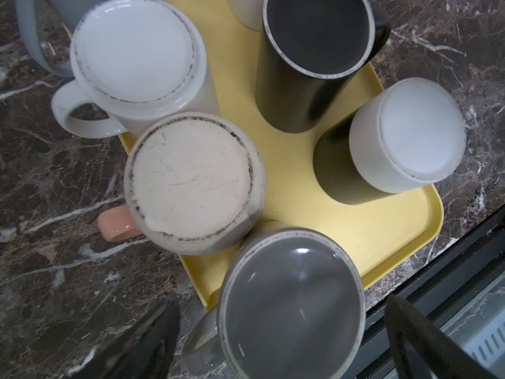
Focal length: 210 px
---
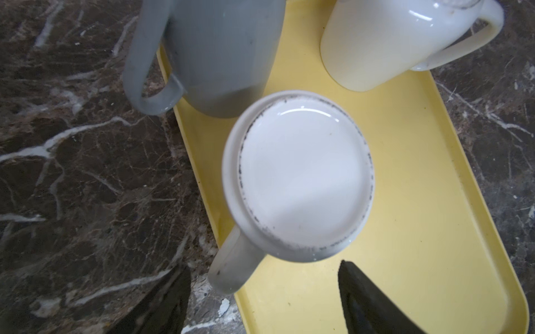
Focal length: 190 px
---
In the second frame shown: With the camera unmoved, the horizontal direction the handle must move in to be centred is left.
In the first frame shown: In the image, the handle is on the left.
